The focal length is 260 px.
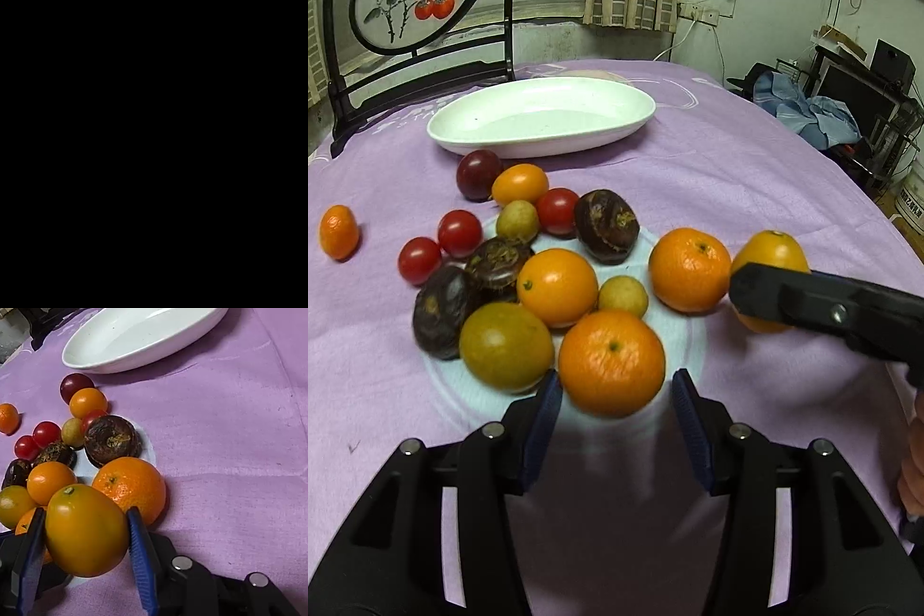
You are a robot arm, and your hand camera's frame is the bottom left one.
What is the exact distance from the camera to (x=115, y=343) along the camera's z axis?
345 millimetres

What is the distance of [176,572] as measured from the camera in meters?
0.079

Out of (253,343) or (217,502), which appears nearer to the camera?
(217,502)

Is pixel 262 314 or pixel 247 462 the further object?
pixel 262 314

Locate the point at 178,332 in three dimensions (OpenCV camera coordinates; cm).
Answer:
(2.8, -11.5, 21.6)

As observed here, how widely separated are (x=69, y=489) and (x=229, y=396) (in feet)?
0.465

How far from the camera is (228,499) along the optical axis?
5.66 inches

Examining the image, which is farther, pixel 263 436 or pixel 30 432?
pixel 30 432

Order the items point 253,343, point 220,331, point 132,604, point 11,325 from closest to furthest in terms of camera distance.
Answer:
point 132,604
point 253,343
point 220,331
point 11,325

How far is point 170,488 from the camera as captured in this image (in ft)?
0.548

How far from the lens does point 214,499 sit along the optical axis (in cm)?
14.8

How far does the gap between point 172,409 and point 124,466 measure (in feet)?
0.278

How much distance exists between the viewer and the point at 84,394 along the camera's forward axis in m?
0.234

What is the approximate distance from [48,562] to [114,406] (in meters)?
0.165

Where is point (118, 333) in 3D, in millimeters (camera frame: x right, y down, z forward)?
(-47, -198, 367)

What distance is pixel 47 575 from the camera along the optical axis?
137 mm

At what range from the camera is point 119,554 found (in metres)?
0.108

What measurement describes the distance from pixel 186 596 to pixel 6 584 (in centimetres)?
5.3

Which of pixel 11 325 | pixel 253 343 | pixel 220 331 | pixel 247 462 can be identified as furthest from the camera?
pixel 11 325

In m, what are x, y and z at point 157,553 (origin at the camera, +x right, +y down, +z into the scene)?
(0.002, 0.032, 0.090)

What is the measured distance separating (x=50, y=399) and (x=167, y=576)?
1.032 feet

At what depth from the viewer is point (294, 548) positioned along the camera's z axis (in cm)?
11.0

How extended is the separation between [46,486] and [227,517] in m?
0.125
